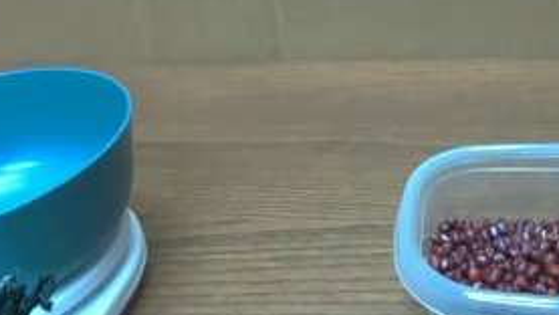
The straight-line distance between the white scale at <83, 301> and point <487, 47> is forty-two centimetres.
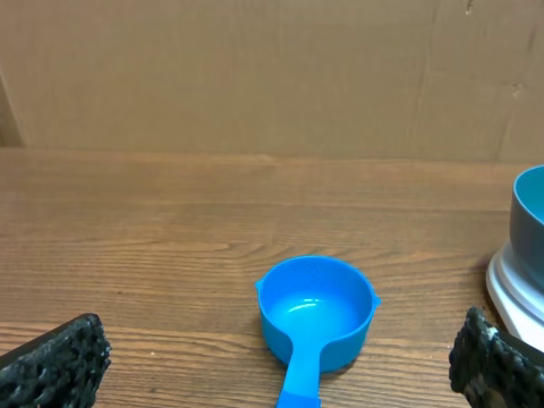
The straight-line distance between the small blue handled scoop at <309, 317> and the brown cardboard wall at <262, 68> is forty centimetres.
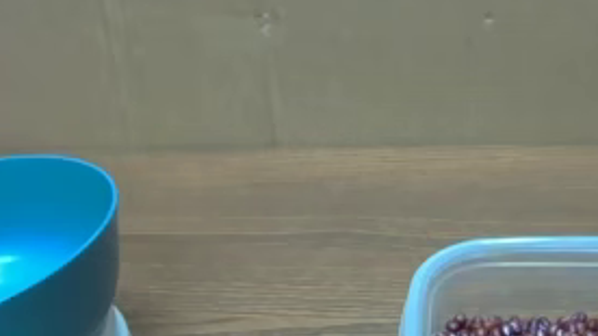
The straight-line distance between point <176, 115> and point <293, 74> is twelve centimetres.
